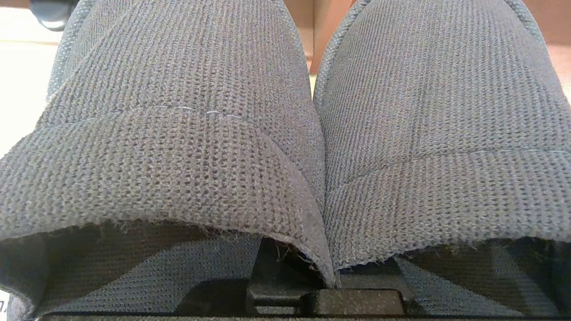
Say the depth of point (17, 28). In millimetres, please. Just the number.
601

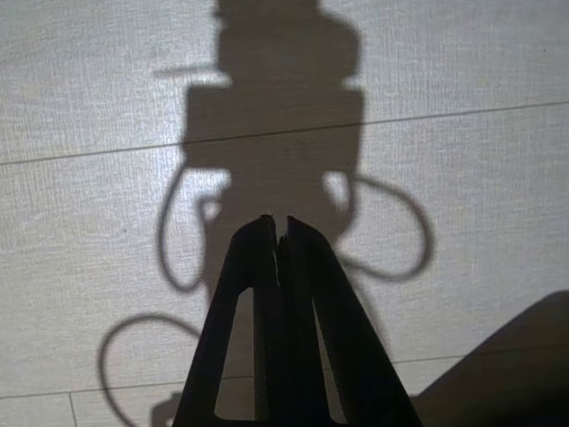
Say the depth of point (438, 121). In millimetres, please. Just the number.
478

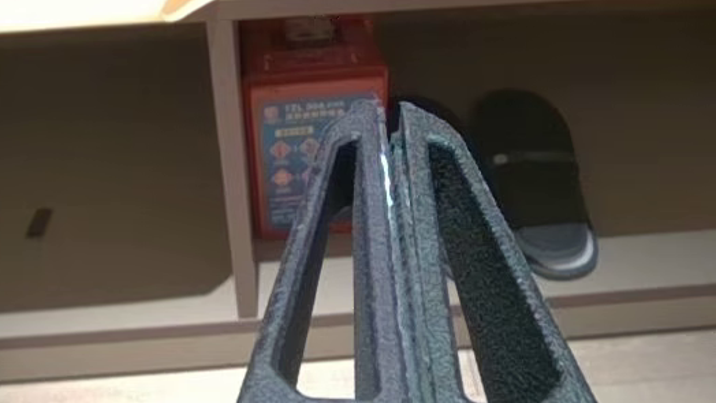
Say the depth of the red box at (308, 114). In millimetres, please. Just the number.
850

